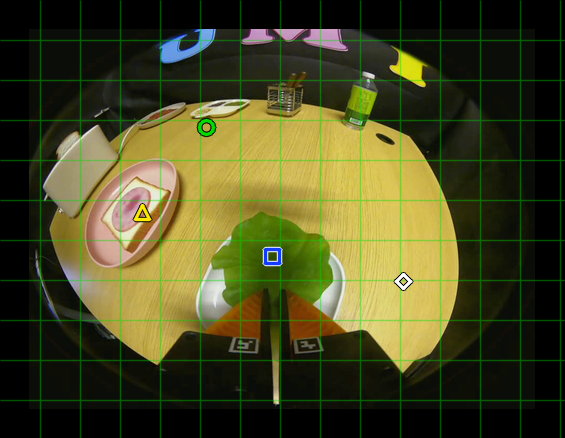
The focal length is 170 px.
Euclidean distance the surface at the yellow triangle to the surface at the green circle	0.309 m
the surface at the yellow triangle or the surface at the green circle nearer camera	the surface at the yellow triangle
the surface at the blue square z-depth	0.152 m
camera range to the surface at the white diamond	0.174 m
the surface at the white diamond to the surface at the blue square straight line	0.181 m
